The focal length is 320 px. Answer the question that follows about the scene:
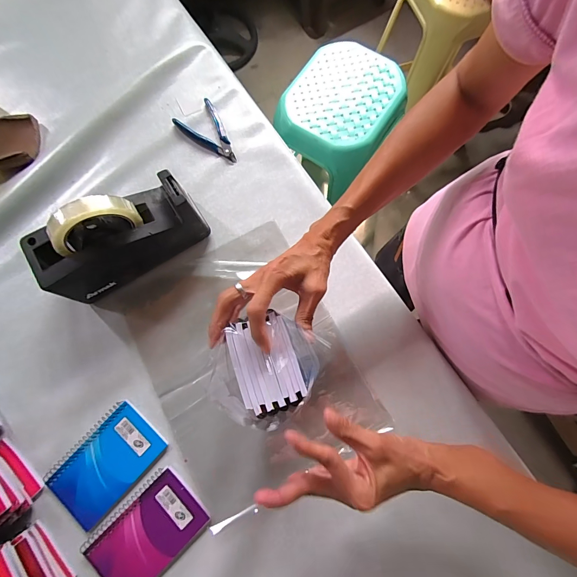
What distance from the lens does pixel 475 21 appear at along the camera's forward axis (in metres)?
0.935

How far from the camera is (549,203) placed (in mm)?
199

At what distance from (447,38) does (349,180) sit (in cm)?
57.3

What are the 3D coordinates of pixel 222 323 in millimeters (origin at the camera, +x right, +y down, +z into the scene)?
(-65, 34, 313)

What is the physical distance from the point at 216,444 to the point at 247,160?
0.420 metres

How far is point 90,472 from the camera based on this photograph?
15.95 inches

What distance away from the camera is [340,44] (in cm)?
85.8

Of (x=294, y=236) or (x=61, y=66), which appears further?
(x=61, y=66)

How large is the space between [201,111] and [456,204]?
43.0 centimetres

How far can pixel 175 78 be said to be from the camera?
0.547 metres

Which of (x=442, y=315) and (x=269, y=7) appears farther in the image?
(x=269, y=7)

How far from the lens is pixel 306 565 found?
0.386 meters

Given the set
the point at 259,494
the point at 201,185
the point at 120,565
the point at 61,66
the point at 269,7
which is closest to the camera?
the point at 259,494

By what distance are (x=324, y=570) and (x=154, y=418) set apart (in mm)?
277

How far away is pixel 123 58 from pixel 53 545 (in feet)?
2.458

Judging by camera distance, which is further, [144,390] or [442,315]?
[144,390]

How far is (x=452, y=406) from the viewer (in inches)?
16.31

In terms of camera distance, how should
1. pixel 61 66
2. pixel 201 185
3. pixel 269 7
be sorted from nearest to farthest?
pixel 201 185 → pixel 61 66 → pixel 269 7

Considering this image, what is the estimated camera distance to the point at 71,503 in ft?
1.311

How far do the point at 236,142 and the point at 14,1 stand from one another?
539mm

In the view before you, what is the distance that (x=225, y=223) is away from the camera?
485mm

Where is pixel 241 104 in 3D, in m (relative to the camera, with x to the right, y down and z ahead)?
(-0.078, -0.307, 0.533)

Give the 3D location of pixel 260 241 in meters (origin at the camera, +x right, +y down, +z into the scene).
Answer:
(-0.042, -0.071, 0.477)
